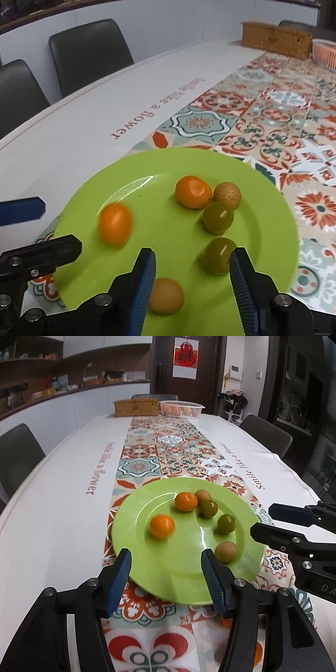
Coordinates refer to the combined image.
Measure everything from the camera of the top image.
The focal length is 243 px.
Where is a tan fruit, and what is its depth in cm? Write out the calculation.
Pixel: (227, 194)
Opposite edges: (214, 188), (241, 199)
Span in the image = sqrt((241 - 214)**2 + (199 - 188)**2) = 29 px
Physical span ~ 2.6 cm
Depth = focal length * physical span / span in the image = 243 * 2.6 / 29 = 21.8 cm
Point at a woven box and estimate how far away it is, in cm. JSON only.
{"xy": [276, 35], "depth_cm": 68.6}
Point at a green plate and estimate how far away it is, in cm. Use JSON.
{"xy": [95, 194], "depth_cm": 23.4}
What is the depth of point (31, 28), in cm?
63.3
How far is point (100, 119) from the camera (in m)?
0.383
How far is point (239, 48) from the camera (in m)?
0.752
